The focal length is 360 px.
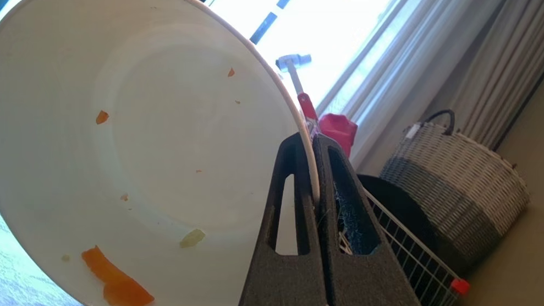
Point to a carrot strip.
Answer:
(116,285)

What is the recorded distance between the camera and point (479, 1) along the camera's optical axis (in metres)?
1.288

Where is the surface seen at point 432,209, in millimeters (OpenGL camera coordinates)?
(422, -148, -917)

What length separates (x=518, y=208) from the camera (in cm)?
92.9

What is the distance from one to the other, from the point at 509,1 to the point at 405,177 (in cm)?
85.4

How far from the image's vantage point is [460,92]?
50.40 inches

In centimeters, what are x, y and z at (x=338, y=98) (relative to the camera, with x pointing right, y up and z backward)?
(24.4, 19.9, -129.7)

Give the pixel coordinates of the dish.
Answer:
(110, 151)

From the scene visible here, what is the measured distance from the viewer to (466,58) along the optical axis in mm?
1305

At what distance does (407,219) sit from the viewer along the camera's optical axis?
87.3 centimetres

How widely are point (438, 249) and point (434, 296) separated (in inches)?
4.82

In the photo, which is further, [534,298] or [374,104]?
[374,104]

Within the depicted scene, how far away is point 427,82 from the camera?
4.211 ft

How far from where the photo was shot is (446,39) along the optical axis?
1272 millimetres

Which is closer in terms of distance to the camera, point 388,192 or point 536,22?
point 388,192

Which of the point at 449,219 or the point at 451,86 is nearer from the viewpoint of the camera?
the point at 449,219

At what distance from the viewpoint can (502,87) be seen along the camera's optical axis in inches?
48.73

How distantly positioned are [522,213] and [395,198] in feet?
1.342

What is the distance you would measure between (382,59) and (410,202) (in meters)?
0.648
